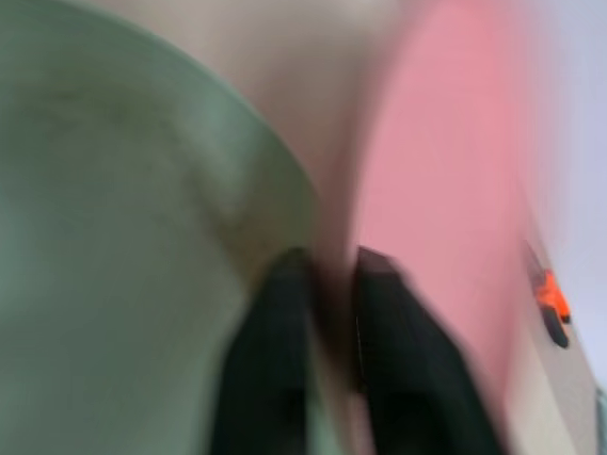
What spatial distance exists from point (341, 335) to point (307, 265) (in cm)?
1.6

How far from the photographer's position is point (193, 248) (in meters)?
0.12

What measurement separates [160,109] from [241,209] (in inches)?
1.47

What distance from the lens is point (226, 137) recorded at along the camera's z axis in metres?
0.13

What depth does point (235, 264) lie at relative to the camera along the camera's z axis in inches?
5.02

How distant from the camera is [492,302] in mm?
209

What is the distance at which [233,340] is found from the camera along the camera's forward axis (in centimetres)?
7.1

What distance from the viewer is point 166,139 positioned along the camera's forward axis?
11.7 centimetres

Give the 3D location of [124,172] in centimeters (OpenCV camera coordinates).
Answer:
(-4.8, -1.5, 11.1)

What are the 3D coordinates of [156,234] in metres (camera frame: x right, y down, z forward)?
(-0.041, 0.002, 0.115)

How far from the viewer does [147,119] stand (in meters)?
0.11

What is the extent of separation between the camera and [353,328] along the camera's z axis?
0.08 meters

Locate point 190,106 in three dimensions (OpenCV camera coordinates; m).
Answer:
(-0.033, -0.035, 0.121)

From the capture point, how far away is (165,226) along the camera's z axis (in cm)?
11.7
